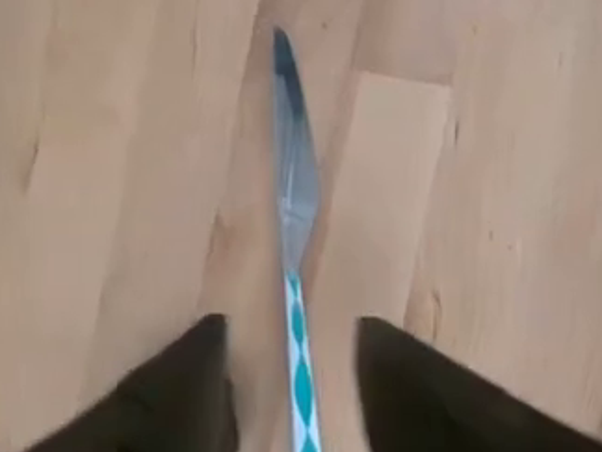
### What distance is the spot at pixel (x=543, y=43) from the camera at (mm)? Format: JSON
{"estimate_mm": 271}

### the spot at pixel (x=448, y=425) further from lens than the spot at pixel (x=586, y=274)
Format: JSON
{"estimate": false}

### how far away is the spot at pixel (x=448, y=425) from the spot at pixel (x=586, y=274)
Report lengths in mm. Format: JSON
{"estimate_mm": 223}

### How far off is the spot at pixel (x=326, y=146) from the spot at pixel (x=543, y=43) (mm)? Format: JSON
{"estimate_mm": 103}

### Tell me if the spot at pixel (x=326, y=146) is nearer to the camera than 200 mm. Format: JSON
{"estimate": false}

